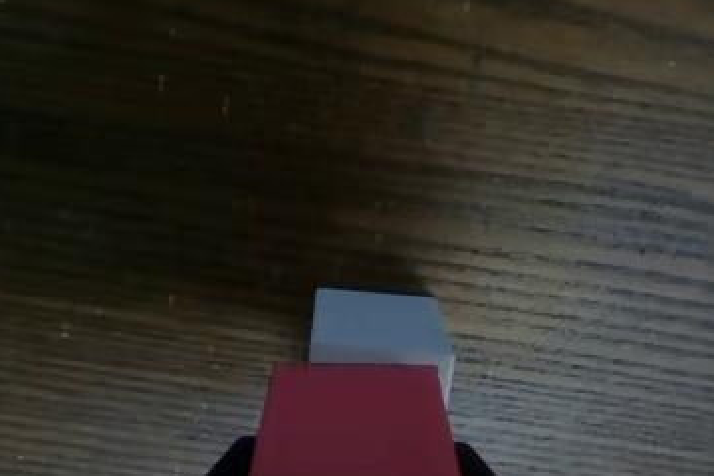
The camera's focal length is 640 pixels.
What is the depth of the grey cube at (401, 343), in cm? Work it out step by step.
Real size ≈ 2.7 cm
Opposite edges: (311, 327), (454, 353)
Size in pixels = sqrt((454 - 311)^2 + (353 - 327)^2) = 145 px
Distance = focal length * real size / size in pixels = 640 * 2.7 / 145 = 11.9 cm
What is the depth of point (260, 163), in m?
0.129
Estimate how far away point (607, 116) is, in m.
0.127
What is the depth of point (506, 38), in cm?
12.3
